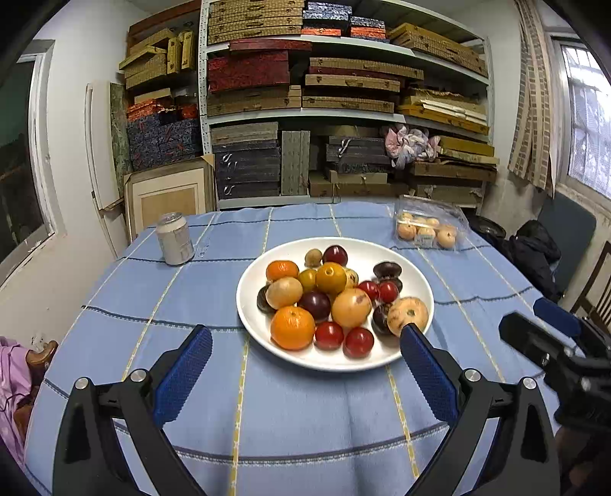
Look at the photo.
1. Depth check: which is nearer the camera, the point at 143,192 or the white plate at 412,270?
Should be the white plate at 412,270.
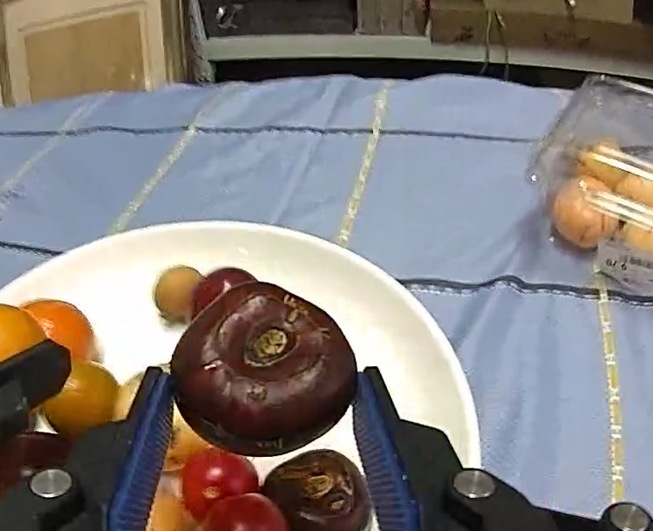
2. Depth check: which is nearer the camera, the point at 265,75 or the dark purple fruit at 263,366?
Should be the dark purple fruit at 263,366.
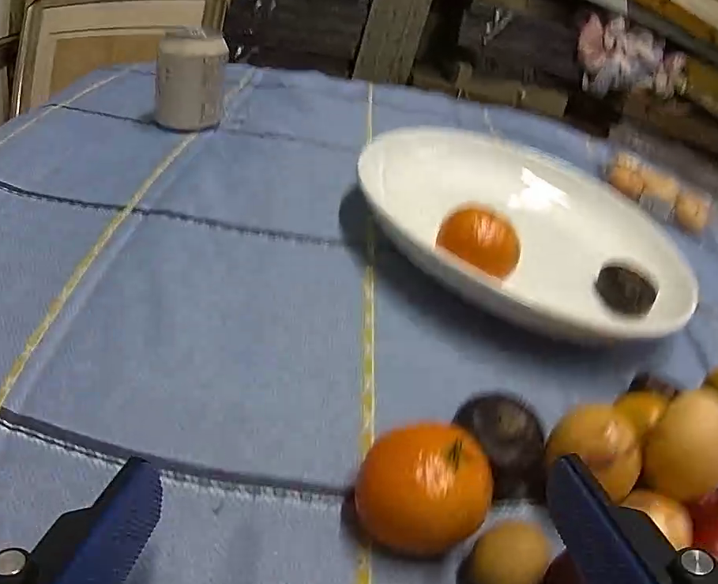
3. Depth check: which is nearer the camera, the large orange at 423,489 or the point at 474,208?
Should be the large orange at 423,489.
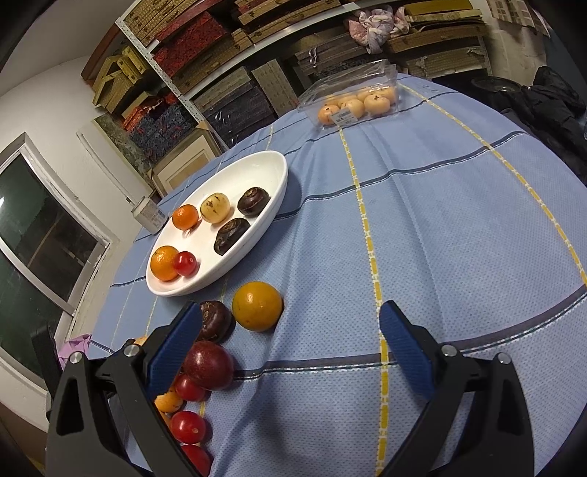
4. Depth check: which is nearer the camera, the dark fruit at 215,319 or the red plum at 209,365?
Should be the red plum.
